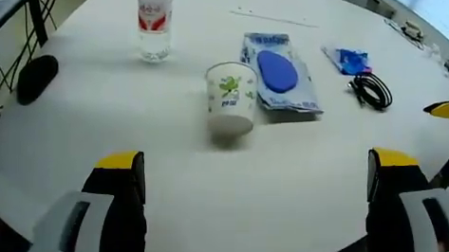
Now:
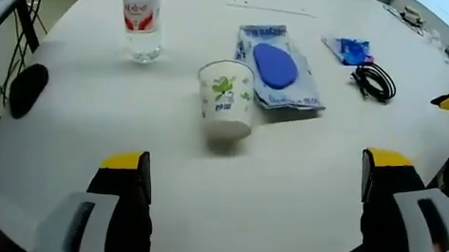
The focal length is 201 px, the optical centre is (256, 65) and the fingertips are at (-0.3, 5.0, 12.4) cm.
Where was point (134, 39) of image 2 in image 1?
[145, 38]
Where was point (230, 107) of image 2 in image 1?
[236, 103]
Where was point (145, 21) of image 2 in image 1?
[159, 22]
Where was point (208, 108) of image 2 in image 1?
[214, 104]
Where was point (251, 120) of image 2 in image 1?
[253, 118]
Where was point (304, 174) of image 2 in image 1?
[302, 172]
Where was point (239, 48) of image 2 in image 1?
[244, 54]
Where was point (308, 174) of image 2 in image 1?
[306, 172]
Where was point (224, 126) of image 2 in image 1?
[229, 121]
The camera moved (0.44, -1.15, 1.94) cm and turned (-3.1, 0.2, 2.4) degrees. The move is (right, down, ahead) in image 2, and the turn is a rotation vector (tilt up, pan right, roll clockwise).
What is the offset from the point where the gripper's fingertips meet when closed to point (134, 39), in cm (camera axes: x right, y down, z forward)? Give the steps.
Same point in image 1: (145, 38)
Lens distortion: too large to triangulate
Estimated depth ≈ 25.2 cm
Right of the camera ≈ -17.7 cm
Down from the camera ≈ -3.8 cm
Offset = (right, down, depth) - fingertips = (-17.7, -3.8, 25.2) - (-0.3, 5.0, 12.4) = (-17.4, -8.8, 12.8) cm
If I closed now, would that point be between the fingertips? no
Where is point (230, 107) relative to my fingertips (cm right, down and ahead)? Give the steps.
Same point in image 1: (236, 103)
Lens distortion: small
With the camera's turn undone = (236, 103) rotated by (3.1, -0.2, -2.4) degrees = (237, 93)
Parallax in y = 93 - 107 = -14 px
Pixels from centre = 93 - 65 = 28 px
Depth = (focal length · move down - pixels from centre · move ahead) / parallax = (201 · (-1.15) - 28 · 1.94) / (-14) = (-231.15 - 54.32) / (-14) = -285.47 / (-14) = 20.4 cm
Right of the camera = (x - centre x) · depth / focal length = (230 - 256) · 20.4 / 201 = -2.6 cm
Down from the camera = (y - centre y) · depth / focal length = (107 - 65) · 20.4 / 201 = 4.3 cm
Offset = (right, down, depth) - fingertips = (-2.6, 4.3, 20.4) - (-0.3, 5.0, 12.4) = (-2.3, -0.7, 8.0) cm
If I closed now, would that point be between the fingertips? no
